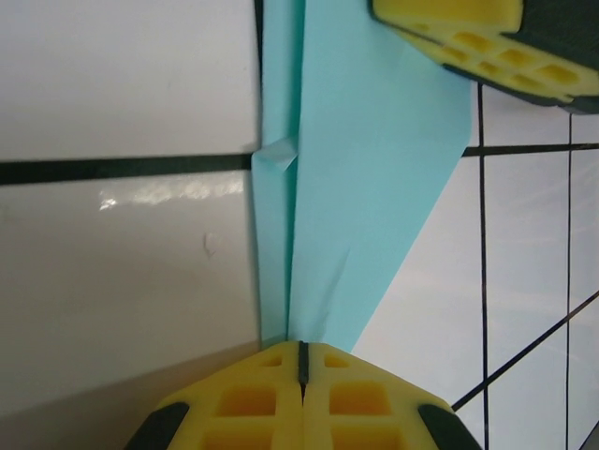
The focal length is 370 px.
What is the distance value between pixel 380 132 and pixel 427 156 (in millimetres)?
25

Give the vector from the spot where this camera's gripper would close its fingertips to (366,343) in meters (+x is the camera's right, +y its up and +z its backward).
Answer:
(0.020, -0.001, -0.020)

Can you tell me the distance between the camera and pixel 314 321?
0.324 ft

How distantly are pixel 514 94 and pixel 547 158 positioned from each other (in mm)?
87

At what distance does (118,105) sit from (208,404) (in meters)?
0.057

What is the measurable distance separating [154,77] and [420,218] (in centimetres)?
9.3

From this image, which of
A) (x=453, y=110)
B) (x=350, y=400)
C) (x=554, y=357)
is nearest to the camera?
(x=350, y=400)

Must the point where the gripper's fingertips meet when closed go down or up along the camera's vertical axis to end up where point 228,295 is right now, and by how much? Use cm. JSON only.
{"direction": "up", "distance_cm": 1.9}

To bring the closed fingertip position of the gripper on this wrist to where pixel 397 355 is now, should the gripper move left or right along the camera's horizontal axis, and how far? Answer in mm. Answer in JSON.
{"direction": "right", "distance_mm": 32}

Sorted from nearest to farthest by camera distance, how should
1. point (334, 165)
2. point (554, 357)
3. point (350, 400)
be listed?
point (350, 400) < point (334, 165) < point (554, 357)

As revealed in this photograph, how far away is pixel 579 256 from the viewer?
22.7 centimetres

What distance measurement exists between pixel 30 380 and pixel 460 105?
0.148m

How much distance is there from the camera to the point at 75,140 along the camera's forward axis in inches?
2.54

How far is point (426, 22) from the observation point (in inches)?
3.72

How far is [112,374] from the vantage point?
0.071 metres

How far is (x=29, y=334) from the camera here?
0.062 meters

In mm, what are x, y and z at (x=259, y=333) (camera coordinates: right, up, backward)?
(-9, -26, -90)

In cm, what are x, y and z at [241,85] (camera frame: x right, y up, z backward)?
(-1.3, 3.2, -8.3)

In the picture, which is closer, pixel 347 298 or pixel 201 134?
pixel 201 134

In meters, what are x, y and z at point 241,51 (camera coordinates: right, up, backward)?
(-0.013, 0.039, -0.083)

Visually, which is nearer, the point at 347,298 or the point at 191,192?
the point at 191,192

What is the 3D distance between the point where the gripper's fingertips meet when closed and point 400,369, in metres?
0.047

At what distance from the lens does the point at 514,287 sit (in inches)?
6.85

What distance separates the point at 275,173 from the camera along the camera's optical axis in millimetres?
89

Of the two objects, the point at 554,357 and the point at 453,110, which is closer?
the point at 453,110

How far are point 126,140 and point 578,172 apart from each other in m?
0.249

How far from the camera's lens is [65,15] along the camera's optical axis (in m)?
0.063
